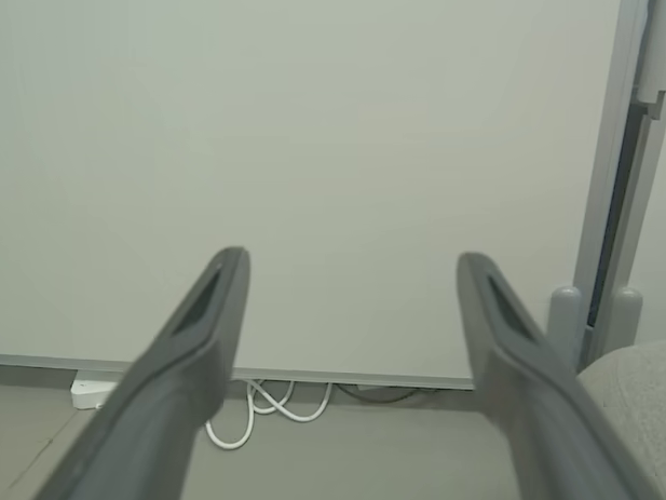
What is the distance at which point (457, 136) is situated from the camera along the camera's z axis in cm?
62.9

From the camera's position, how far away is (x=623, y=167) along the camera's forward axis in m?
0.626

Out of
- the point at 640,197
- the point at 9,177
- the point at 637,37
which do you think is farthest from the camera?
the point at 9,177

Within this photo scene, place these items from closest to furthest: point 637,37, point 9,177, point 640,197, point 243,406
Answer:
point 637,37, point 640,197, point 9,177, point 243,406

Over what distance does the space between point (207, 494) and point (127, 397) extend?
717mm

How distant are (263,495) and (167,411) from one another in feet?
2.309

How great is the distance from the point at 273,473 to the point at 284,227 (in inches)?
13.40

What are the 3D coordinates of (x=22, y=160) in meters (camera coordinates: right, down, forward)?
(-0.419, -0.121, 0.718)

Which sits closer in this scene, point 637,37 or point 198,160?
point 637,37

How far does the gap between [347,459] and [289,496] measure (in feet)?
0.317

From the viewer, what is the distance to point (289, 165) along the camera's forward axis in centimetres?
67.2

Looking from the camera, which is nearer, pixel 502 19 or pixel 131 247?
pixel 502 19

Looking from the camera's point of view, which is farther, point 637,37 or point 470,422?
point 470,422

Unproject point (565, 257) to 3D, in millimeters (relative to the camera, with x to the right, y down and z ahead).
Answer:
(303, 10, 677)

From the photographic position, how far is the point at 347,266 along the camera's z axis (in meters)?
0.723

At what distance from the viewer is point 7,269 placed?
0.799 metres

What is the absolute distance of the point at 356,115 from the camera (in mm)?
634

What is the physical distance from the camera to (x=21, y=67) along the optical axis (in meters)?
0.664

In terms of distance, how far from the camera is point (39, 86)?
0.671 m

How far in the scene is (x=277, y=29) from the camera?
0.604 m

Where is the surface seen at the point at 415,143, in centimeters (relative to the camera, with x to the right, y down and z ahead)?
(9.9, -13.1, 63.9)

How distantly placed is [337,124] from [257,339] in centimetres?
34.4
